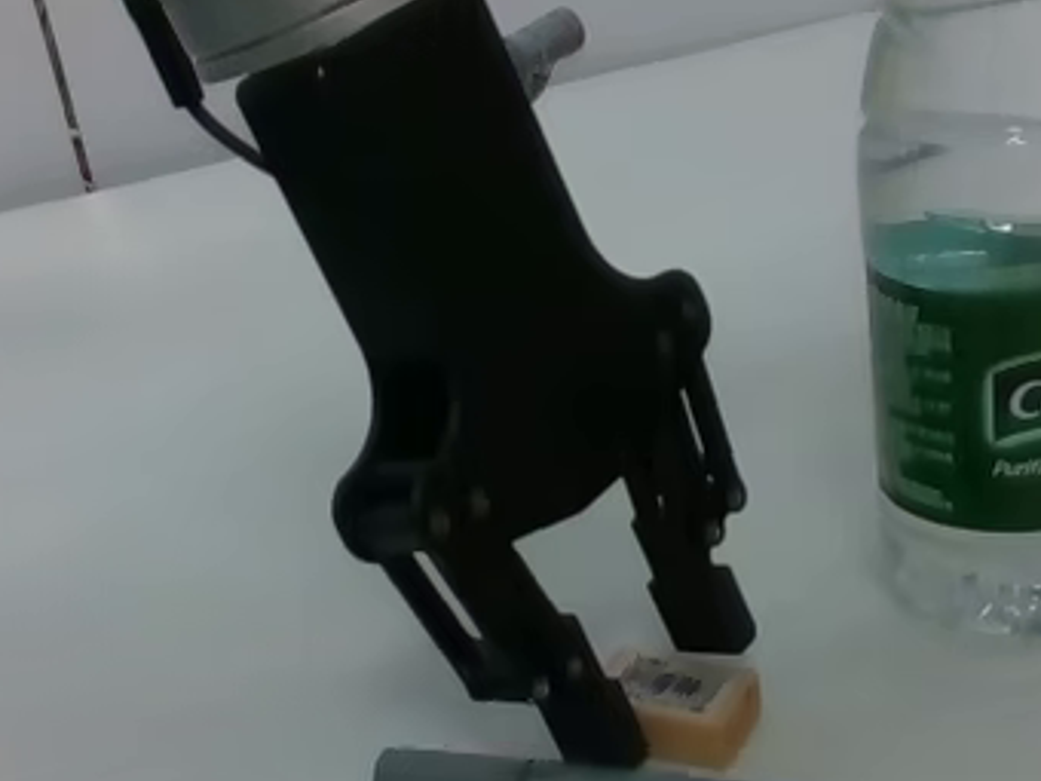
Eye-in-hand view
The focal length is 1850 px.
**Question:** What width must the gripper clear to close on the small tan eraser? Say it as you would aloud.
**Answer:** Twenty-six millimetres.

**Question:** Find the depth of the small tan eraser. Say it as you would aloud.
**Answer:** Three hundred eighty-one millimetres.

